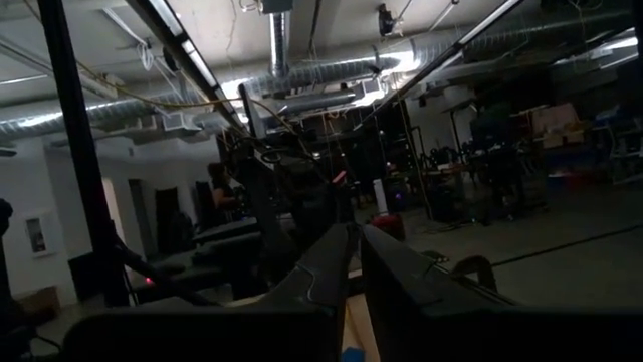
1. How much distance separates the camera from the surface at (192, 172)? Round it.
475 cm
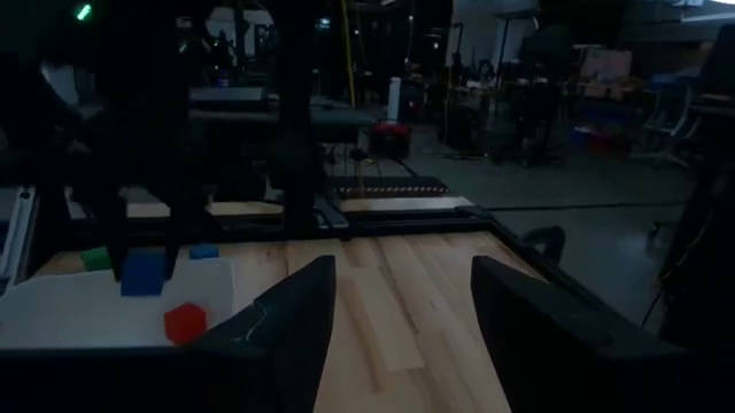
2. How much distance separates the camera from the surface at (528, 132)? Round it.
453 cm
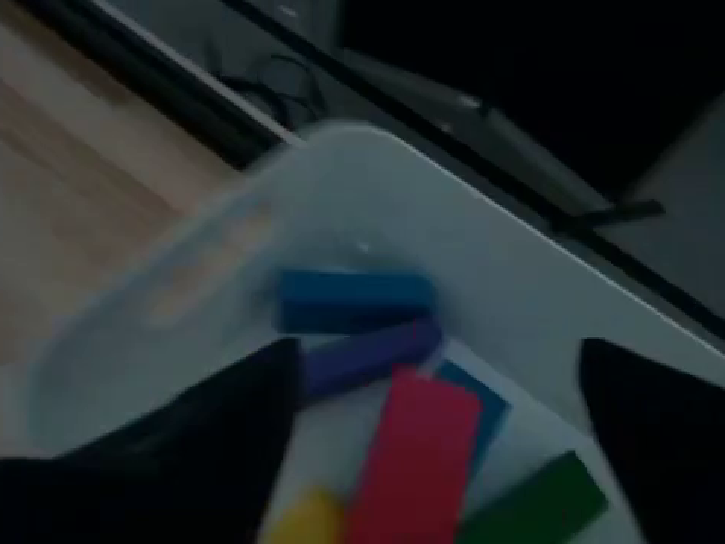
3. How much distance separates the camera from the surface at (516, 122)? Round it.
152 cm
